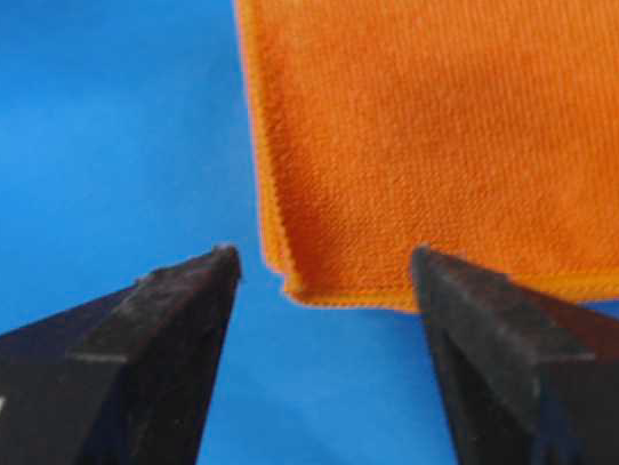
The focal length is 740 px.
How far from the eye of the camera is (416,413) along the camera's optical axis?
0.21m

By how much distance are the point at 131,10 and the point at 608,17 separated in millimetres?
145

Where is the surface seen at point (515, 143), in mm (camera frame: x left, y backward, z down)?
(-56, -199, -24)

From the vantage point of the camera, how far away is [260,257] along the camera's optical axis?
22.4 centimetres

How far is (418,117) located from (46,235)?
131 mm

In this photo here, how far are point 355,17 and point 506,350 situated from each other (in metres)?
0.14

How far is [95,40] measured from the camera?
24.6cm

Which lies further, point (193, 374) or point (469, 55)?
point (469, 55)

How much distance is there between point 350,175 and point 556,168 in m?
0.06

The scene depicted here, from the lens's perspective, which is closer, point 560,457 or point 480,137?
point 560,457

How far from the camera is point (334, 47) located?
0.699ft

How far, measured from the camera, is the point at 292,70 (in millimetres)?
216

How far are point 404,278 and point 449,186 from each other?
0.03 metres

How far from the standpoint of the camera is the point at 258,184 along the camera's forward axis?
0.729ft

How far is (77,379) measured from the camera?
8.3 centimetres

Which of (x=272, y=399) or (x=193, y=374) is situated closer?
(x=193, y=374)

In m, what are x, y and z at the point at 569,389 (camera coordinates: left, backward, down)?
(-0.028, -0.080, 0.017)

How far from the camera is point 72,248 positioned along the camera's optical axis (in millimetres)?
247

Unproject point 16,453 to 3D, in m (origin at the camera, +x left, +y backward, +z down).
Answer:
(0.030, -0.077, 0.023)

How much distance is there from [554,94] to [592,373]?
13.1cm

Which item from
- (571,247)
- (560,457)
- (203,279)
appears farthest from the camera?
(571,247)

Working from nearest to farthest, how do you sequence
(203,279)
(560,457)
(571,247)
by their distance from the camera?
(560,457), (203,279), (571,247)

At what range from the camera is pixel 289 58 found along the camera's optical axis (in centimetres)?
21.7
